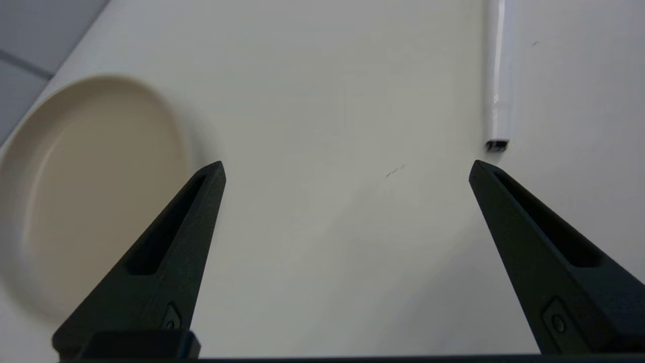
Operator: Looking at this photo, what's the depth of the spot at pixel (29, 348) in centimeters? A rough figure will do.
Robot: about 30 cm
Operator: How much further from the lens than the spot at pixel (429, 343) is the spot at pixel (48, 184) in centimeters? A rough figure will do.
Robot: about 10 cm
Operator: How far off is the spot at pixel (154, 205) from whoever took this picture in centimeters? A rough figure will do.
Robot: about 29 cm
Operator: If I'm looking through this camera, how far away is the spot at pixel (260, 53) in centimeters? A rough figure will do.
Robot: about 29 cm
